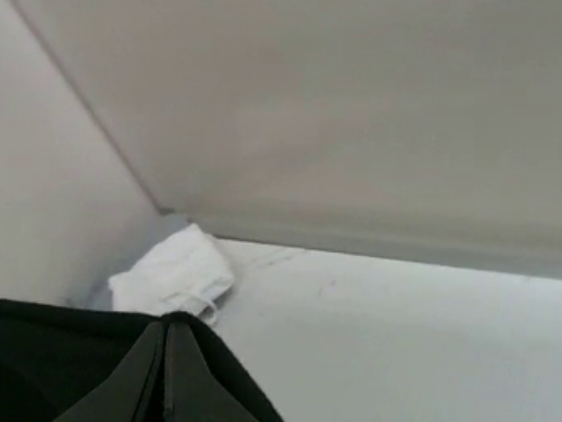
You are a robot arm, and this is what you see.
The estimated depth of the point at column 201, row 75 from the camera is 29.6in.
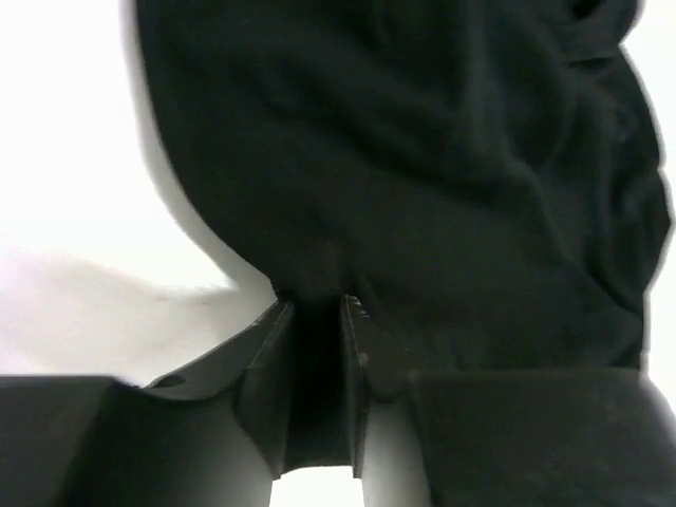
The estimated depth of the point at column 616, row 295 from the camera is 9.7in.
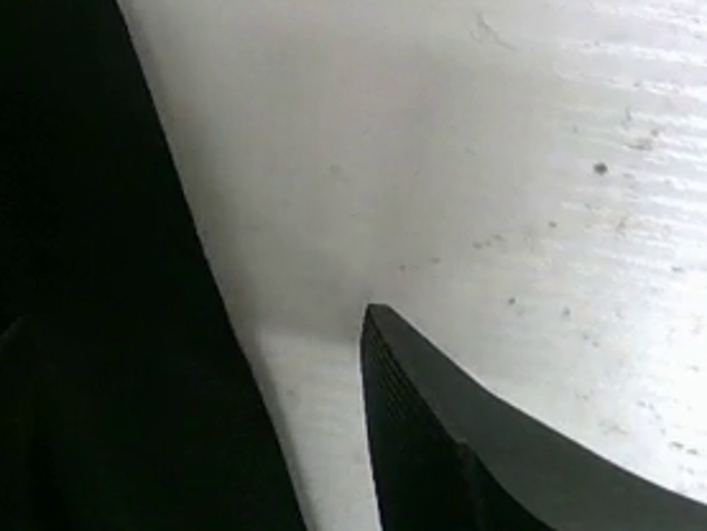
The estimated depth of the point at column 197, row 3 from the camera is 5.4in.
